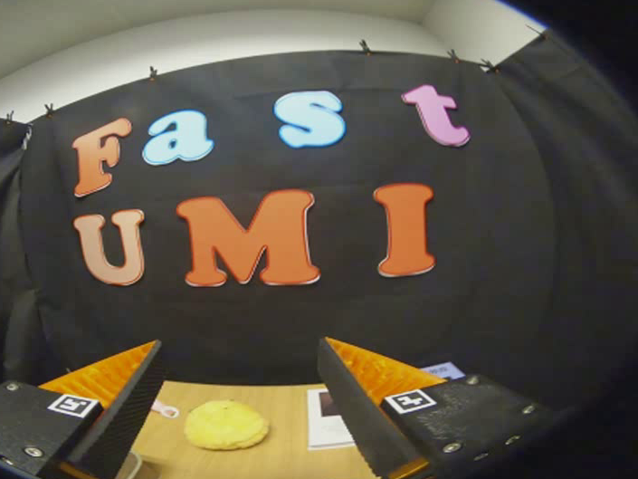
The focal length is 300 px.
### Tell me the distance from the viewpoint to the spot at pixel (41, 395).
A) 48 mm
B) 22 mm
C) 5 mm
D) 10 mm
A

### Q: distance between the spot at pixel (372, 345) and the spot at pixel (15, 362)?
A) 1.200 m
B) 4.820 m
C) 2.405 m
A

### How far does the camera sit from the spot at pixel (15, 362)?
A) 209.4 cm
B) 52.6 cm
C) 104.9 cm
B

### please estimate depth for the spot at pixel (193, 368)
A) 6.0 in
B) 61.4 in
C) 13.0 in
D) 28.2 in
D

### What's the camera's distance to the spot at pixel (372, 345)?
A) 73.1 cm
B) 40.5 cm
A

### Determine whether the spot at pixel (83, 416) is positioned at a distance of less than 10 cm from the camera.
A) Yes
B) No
A

